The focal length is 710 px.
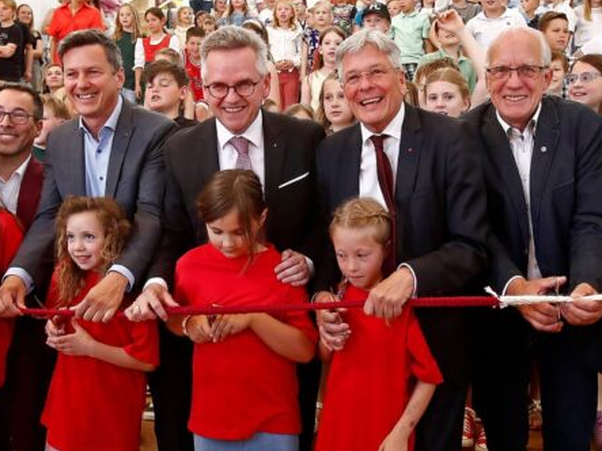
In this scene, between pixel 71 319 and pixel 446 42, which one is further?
pixel 446 42

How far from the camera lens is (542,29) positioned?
17.0ft

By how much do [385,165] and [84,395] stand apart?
1.20 m

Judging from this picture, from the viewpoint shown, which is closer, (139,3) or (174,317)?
(174,317)

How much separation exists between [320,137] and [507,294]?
0.84m

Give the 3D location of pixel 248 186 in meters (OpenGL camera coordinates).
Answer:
(-0.16, 0.12, -2.14)

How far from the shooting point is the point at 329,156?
2303mm

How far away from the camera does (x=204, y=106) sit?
5465mm

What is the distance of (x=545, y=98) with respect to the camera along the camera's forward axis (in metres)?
2.29

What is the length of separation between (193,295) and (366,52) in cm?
92

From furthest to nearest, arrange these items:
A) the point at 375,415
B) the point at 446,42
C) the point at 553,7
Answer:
the point at 553,7 → the point at 446,42 → the point at 375,415

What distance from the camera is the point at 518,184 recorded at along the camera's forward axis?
2.22 metres

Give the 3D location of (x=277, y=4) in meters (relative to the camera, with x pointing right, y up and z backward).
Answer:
(-0.23, 2.20, -7.11)

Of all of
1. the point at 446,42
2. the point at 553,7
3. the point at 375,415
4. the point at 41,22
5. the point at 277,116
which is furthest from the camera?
the point at 41,22

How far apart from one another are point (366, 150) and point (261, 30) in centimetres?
376

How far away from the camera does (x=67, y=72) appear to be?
8.49 feet

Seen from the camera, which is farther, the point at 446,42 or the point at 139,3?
the point at 139,3

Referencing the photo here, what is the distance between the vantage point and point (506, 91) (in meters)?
2.23

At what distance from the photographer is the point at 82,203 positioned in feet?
7.75

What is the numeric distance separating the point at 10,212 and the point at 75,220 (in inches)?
18.8

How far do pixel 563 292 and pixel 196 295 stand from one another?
3.76 feet

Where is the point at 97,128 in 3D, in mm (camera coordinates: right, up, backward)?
(-737, 352, -2614)

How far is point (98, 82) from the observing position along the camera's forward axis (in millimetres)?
2546
